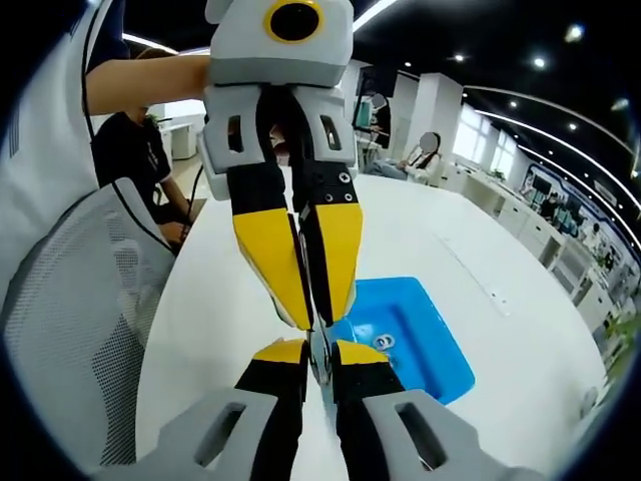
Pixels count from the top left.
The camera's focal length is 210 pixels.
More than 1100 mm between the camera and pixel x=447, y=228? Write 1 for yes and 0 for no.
0

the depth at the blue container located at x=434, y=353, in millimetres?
206 mm

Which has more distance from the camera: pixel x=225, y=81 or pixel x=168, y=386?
pixel x=168, y=386

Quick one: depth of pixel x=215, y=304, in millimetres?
239 mm

